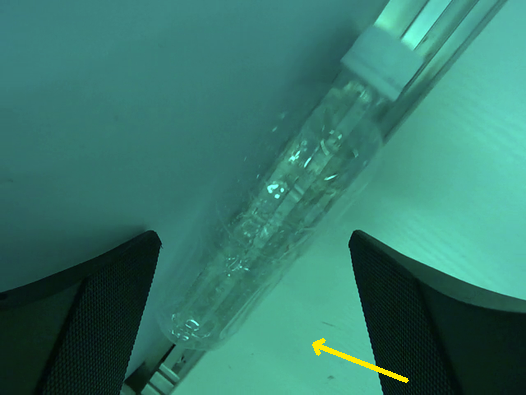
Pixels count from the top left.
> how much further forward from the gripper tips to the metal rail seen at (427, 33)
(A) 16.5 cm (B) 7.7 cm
(B)
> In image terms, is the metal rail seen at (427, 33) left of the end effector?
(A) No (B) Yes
(A)
